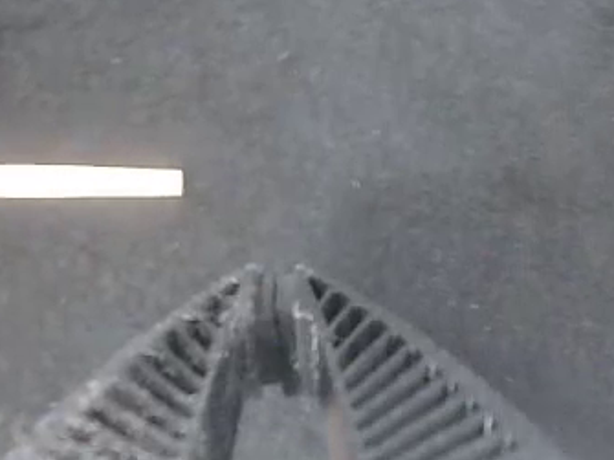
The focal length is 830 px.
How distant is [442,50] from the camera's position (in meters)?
0.150

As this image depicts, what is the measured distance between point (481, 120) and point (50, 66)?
80mm

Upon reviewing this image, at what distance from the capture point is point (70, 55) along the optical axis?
0.508ft

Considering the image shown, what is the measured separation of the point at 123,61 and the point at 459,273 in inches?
2.86

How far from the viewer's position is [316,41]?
15.2cm

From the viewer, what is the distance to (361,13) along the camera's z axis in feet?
0.498

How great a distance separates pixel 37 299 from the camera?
0.153 metres

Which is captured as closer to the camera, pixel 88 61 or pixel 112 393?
pixel 112 393

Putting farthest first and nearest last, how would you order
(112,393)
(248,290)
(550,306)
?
(550,306) → (248,290) → (112,393)

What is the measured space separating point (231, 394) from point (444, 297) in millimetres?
49

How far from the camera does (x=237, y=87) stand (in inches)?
6.00

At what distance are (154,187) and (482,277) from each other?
0.061m

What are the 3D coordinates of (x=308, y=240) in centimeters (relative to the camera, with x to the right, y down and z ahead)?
(0.0, 0.2, 15.0)

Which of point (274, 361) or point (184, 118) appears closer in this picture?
point (274, 361)

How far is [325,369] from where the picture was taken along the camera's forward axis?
0.373 ft

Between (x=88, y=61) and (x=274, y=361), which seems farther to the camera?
(x=88, y=61)

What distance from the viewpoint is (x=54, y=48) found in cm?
15.5

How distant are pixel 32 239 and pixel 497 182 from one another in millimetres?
85

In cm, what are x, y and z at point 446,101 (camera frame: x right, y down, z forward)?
(2.5, -2.3, 15.0)

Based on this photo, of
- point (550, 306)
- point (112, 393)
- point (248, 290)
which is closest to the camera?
point (112, 393)

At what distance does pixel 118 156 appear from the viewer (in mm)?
153

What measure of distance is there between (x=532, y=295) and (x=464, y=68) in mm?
43

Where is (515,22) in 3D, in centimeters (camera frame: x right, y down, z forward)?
(3.9, -3.8, 15.0)
